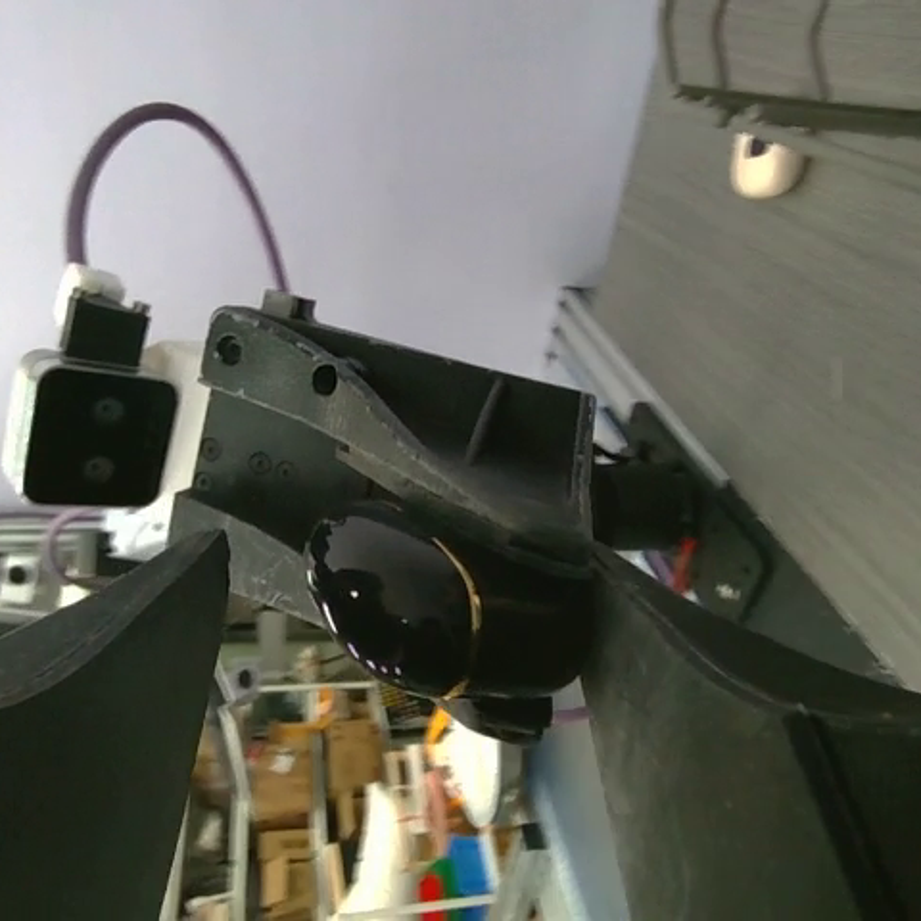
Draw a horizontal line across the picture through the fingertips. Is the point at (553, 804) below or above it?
below
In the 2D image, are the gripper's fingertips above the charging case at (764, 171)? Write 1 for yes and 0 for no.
0
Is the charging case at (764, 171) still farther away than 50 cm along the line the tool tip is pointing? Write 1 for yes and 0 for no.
0
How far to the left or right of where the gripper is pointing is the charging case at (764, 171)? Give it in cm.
20 cm to the right
